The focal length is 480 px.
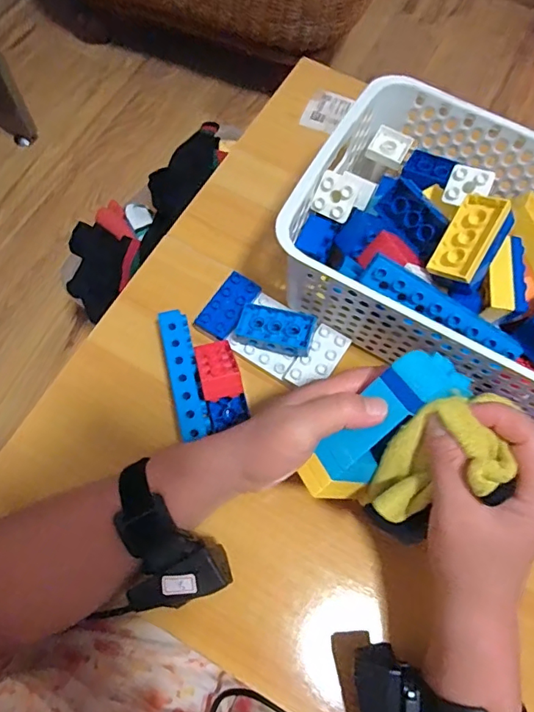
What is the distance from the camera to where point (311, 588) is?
0.363 meters

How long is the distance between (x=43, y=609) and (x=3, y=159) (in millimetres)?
1096

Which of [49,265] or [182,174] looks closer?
[182,174]

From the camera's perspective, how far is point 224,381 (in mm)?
381

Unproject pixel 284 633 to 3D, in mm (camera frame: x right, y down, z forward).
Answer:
(13, 209, 356)

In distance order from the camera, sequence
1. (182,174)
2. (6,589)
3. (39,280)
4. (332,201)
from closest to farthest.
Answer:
(6,589), (332,201), (182,174), (39,280)

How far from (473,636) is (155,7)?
1275mm

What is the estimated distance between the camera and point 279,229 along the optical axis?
1.173ft

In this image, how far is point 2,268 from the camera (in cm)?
100.0

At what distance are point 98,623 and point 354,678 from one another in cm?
20.3

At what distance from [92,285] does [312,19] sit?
2.387 feet

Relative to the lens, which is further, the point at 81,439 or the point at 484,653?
the point at 81,439

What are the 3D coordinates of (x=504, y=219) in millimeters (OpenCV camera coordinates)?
(171, -97, 360)

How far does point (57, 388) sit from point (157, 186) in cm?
41.4

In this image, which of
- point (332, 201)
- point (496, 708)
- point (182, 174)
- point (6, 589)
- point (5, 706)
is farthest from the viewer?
point (182, 174)

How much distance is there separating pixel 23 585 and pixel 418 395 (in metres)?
0.293

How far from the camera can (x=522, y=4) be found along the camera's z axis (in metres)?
1.465

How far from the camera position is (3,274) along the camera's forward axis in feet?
3.266

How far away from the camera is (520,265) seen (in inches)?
15.30

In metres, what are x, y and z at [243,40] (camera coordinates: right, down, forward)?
(-0.051, -0.674, 1.059)

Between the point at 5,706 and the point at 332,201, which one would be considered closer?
the point at 5,706

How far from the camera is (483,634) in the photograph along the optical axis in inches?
11.26

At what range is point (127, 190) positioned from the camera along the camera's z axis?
44.08 inches
